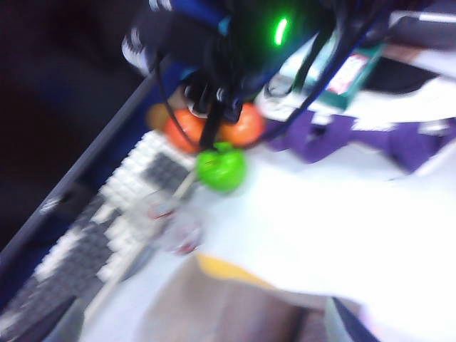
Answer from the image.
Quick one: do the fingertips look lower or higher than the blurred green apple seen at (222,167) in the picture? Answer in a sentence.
In the picture, the fingertips appear lower than the blurred green apple seen at (222,167).
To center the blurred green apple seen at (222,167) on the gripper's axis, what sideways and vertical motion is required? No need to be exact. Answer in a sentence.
Move the gripper 1cm left and 15cm down.
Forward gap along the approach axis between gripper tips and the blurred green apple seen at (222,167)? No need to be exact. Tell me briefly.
37cm from the fingertips.
